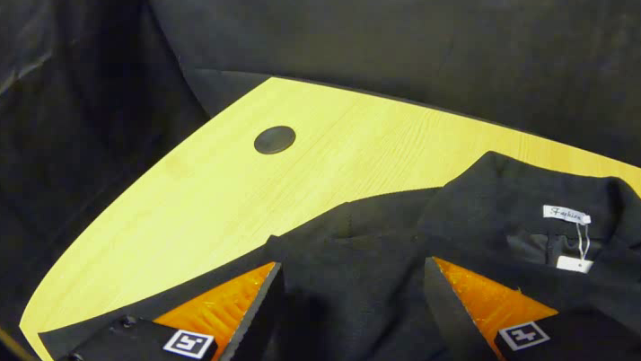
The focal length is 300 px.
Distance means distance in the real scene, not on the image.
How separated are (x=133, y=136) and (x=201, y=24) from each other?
21.56 inches

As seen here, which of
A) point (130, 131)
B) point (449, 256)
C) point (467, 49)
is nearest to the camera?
point (449, 256)

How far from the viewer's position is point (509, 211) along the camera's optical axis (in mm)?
194

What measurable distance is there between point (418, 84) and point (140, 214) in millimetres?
401

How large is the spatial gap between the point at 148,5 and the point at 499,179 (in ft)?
3.182

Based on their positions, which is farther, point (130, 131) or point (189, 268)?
point (130, 131)

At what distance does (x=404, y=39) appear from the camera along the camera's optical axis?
33.8 cm

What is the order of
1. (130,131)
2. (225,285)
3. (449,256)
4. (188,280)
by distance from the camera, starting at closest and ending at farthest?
(225,285)
(449,256)
(188,280)
(130,131)

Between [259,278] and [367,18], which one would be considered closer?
[259,278]

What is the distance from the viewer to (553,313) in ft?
0.240

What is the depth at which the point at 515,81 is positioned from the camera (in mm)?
285

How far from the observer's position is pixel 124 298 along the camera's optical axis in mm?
215

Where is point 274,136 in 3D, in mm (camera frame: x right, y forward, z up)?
(-53, 331, 57)

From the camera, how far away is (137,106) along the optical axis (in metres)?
0.851

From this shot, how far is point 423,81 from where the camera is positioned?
367 mm

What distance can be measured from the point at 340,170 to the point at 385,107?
12.8 cm

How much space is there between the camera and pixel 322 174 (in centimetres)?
27.8

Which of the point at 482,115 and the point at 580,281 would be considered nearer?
the point at 580,281

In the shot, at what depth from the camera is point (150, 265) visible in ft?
0.777

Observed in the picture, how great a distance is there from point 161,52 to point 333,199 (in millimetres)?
863

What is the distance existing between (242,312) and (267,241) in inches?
5.06

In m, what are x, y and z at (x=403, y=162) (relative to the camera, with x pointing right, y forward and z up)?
(0.080, 0.276, 0.019)

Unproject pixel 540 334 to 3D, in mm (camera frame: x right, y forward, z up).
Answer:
(66, 60, -56)
